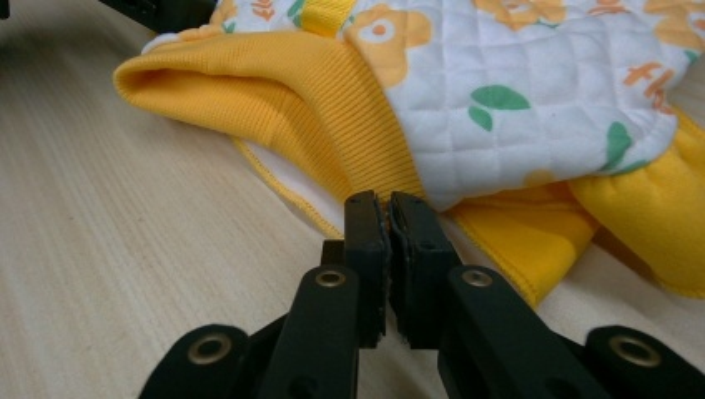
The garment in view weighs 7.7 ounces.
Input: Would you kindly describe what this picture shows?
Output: A black gripper is positioned in front of a white quilted garment with a floral print and yellow trim, lying on a pale wood-grain surface.
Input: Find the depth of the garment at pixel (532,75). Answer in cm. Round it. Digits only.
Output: 8
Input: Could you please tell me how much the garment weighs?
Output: The garment weighs 7.7 ounces.
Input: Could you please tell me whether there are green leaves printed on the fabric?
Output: Yes, there are.
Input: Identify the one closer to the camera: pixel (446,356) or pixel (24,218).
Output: pixel (446,356)
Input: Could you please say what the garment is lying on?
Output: The garment is lying on a light wood-grain surface.
